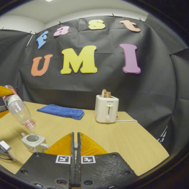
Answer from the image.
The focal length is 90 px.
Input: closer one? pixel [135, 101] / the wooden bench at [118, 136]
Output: The wooden bench at [118, 136].
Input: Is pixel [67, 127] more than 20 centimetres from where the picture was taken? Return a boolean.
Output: True
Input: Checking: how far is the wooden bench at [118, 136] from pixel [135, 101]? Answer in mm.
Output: Approximately 419 millimetres.
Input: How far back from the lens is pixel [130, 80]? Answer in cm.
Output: Approximately 62.3 centimetres.
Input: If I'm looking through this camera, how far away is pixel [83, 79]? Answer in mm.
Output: Approximately 709 millimetres.
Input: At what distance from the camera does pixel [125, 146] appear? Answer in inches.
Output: Approximately 9.8 inches.
